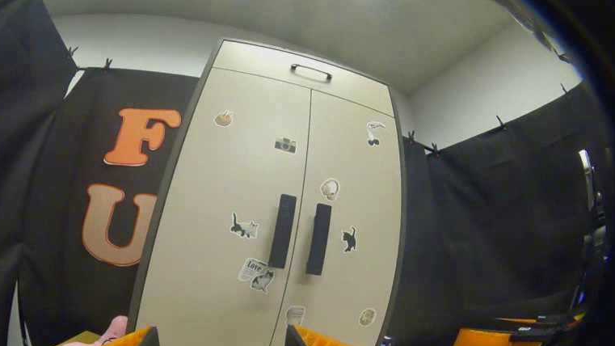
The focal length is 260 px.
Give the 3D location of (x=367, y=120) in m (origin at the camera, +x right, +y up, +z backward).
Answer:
(0.157, 0.150, -0.635)

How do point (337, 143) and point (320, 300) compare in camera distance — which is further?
point (337, 143)

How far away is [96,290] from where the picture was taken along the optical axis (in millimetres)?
606

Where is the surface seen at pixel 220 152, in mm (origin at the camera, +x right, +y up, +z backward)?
(-160, 46, -462)

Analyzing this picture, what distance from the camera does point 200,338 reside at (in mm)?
329

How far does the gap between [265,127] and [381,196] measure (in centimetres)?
29.6

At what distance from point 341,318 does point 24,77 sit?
3.911 feet

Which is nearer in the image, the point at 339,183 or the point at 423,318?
the point at 339,183

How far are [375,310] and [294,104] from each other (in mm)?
524

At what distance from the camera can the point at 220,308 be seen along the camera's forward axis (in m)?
0.36

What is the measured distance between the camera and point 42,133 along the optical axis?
0.57m

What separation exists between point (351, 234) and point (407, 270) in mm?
801

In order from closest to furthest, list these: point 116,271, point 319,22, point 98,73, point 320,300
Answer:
point 320,300 → point 116,271 → point 98,73 → point 319,22

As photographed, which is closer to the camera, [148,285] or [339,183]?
[148,285]

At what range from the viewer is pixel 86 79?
2.713ft

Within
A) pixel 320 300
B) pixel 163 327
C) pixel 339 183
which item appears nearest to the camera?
pixel 163 327

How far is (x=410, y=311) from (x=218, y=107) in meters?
1.25

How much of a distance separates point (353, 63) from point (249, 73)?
185.3 cm

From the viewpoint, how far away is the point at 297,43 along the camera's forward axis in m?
2.00

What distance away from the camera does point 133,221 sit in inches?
28.88

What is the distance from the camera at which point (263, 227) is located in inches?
17.25

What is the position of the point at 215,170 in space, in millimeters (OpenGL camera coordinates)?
(-165, 6, -444)

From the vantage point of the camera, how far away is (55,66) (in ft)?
1.90
